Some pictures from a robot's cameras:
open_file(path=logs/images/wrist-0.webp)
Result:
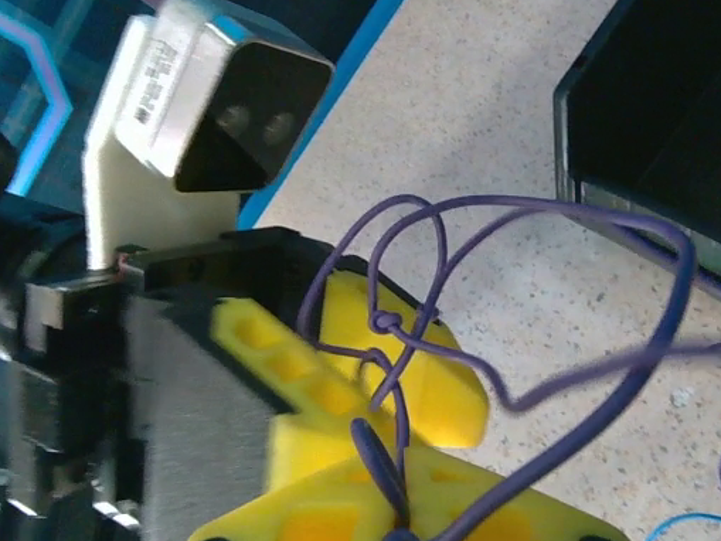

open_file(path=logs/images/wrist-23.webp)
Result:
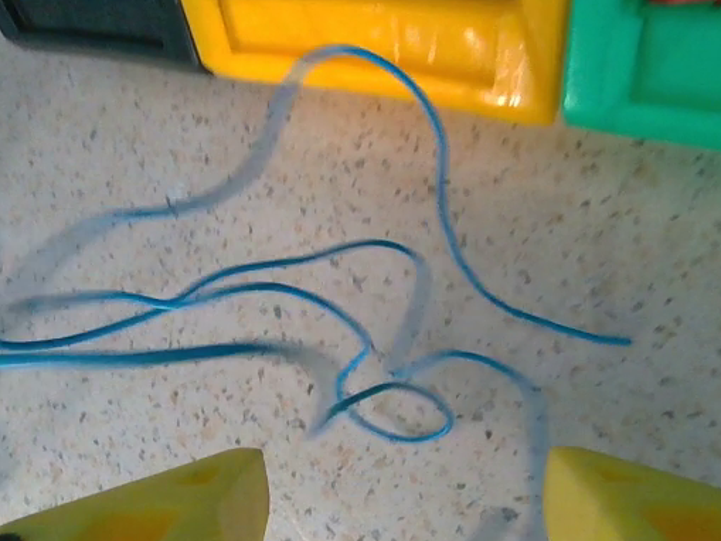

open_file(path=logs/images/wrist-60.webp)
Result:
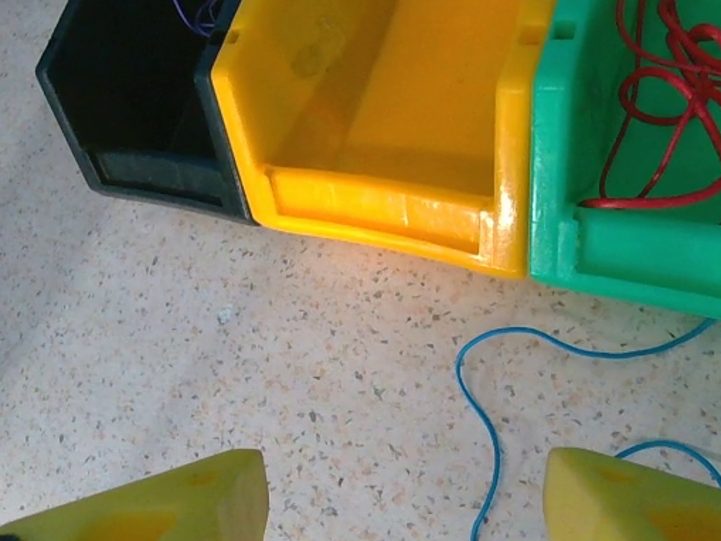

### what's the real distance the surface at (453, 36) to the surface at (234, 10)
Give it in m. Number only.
0.102

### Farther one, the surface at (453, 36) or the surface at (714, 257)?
surface at (453, 36)

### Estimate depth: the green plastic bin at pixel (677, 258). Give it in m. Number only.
0.150

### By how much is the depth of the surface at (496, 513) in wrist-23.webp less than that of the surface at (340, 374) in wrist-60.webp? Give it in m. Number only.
0.088

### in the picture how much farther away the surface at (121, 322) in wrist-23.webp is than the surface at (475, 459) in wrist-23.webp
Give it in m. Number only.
0.072

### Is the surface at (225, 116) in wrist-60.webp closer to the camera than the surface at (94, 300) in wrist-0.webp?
no

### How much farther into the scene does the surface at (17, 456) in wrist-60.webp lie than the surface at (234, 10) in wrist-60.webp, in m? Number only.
0.098

